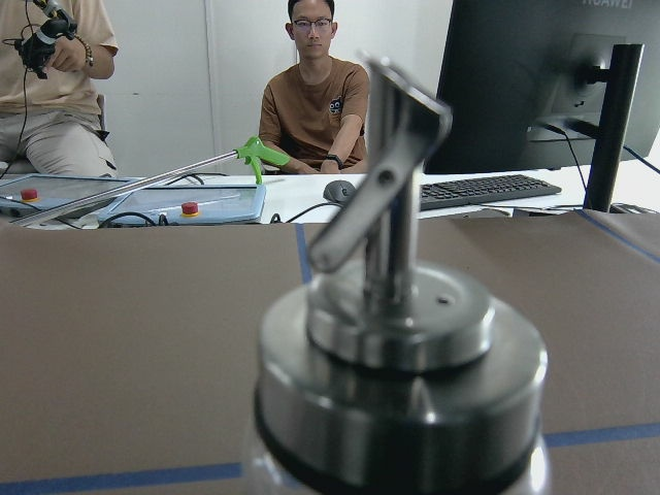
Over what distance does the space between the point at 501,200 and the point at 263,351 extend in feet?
3.607

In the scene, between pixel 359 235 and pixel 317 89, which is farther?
pixel 317 89

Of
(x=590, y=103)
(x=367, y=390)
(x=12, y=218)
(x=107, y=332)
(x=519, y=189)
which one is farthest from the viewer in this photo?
(x=519, y=189)

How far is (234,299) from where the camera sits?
439 millimetres

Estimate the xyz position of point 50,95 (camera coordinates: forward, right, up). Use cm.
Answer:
(147.5, -87.3, 46.7)

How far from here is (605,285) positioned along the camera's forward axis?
18.89 inches

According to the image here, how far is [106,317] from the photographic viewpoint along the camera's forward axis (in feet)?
1.330

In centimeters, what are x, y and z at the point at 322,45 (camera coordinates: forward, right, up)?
(184.6, -3.5, 77.4)

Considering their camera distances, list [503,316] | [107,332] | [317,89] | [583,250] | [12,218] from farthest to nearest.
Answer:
[317,89] > [12,218] > [583,250] > [107,332] > [503,316]

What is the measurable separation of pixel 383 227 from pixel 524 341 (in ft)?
0.117

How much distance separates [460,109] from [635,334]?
1.404ft

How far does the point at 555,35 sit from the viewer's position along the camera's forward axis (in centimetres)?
71.0

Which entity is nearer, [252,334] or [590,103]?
[252,334]

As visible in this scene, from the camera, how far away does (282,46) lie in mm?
2323

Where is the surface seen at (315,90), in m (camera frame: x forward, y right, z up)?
(1.944, -0.066, 0.635)

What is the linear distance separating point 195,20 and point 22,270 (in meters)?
2.066

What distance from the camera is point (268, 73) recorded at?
235.5 cm

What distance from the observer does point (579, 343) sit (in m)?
0.382

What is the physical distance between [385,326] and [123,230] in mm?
582

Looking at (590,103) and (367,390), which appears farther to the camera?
(590,103)

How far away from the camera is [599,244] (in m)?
0.581

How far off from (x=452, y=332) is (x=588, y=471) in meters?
0.240

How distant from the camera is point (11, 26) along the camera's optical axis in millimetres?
1417
